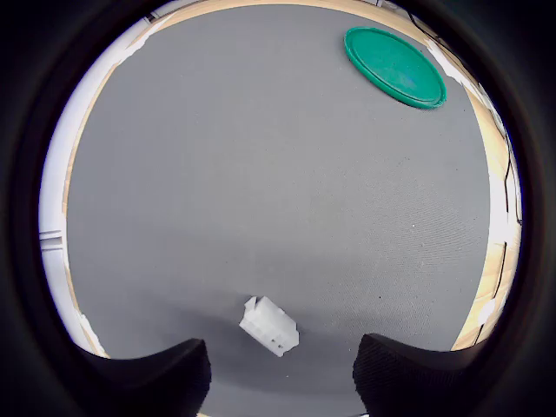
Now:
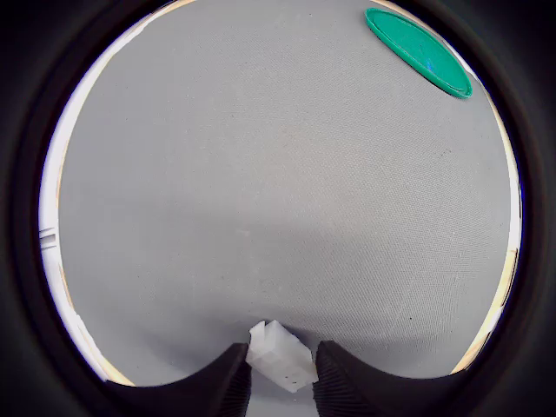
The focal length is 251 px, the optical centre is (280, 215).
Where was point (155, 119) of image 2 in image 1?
[170, 139]
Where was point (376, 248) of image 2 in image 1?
[342, 237]
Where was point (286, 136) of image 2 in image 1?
[273, 156]
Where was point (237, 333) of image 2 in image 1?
[237, 308]
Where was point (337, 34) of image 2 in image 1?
[317, 64]
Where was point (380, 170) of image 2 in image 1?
[343, 179]
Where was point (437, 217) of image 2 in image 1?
[395, 213]
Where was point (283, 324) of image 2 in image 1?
[273, 298]
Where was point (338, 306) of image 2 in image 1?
[315, 282]
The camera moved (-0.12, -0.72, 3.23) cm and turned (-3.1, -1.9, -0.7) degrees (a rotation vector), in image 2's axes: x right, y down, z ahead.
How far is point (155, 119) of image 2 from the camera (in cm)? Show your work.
Same point in image 1: (170, 139)
Lens distortion: too large to triangulate
Estimated depth ≈ 8.9 cm
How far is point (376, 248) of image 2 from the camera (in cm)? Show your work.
Same point in image 1: (342, 237)
Lens distortion: too large to triangulate
Estimated depth ≈ 8.1 cm
